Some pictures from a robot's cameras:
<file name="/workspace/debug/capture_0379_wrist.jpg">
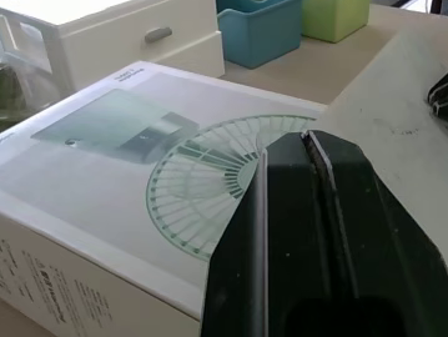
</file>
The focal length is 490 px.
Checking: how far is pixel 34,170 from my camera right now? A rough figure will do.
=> about 245 mm
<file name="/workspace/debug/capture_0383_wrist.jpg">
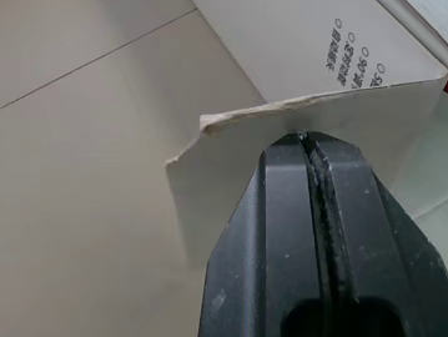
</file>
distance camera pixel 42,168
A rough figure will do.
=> about 172 mm
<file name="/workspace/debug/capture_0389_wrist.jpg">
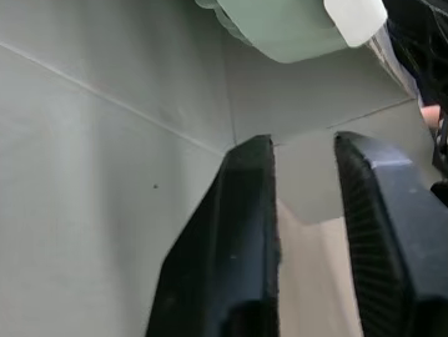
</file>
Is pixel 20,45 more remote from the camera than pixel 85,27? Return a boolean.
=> false
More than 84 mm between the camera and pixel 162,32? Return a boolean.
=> true
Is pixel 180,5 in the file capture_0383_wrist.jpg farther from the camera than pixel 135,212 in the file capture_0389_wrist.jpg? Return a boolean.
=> true
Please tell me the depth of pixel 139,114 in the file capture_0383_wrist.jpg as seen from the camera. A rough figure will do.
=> about 184 mm
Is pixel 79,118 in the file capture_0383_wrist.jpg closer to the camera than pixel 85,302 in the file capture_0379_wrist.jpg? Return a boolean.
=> true
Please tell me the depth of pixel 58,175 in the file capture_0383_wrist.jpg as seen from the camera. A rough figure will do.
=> about 170 mm
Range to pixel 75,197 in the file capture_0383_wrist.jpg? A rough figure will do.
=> about 166 mm
